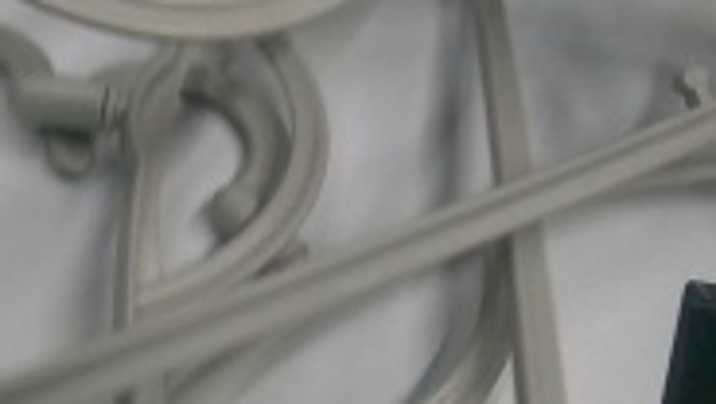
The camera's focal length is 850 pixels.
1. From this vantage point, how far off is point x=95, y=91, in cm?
20.8 cm.
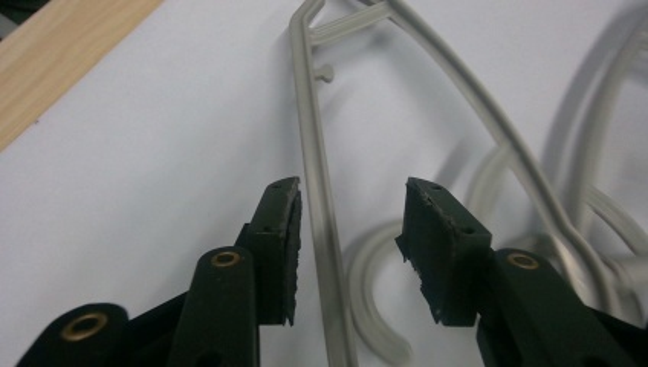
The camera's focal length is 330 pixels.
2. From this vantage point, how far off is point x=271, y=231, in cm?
7.5 cm.
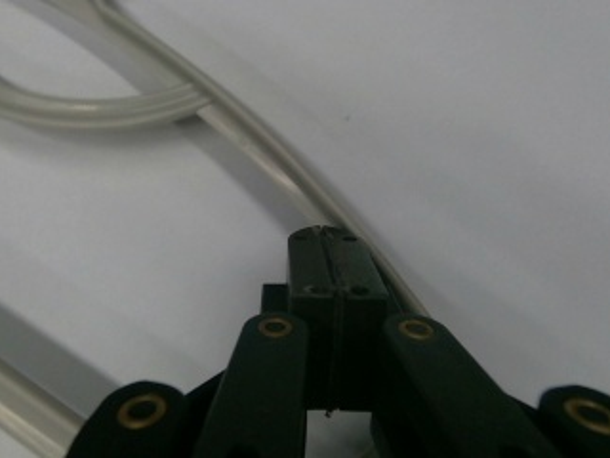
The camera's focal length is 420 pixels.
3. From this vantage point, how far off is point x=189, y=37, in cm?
13.3 cm.
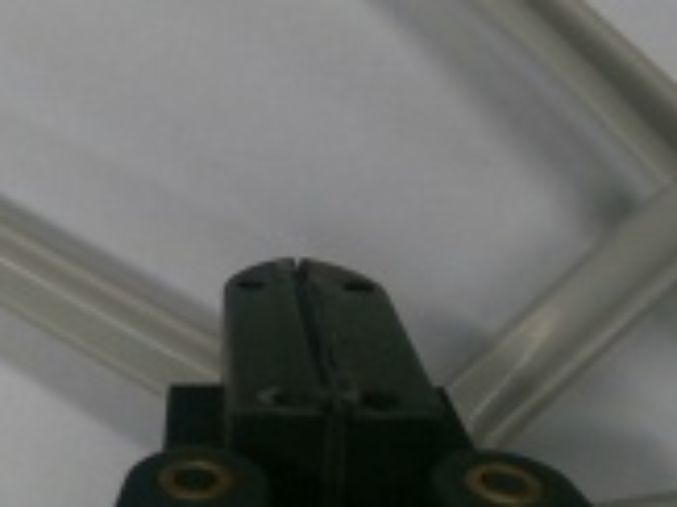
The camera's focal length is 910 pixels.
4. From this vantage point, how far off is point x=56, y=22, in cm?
14.4 cm.
